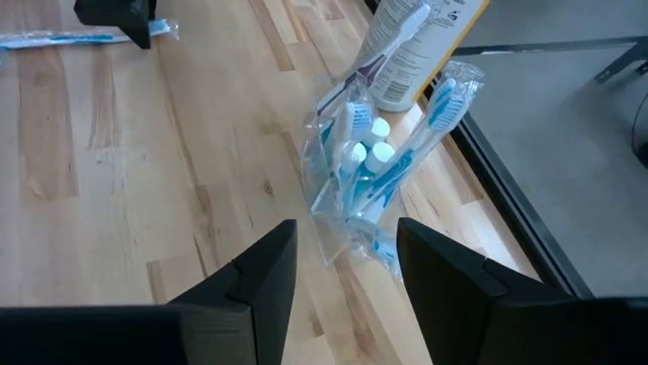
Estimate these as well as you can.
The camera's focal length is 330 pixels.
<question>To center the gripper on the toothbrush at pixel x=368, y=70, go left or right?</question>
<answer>right</answer>
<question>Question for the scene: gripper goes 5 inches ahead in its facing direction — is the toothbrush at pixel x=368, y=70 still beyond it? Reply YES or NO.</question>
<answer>YES</answer>
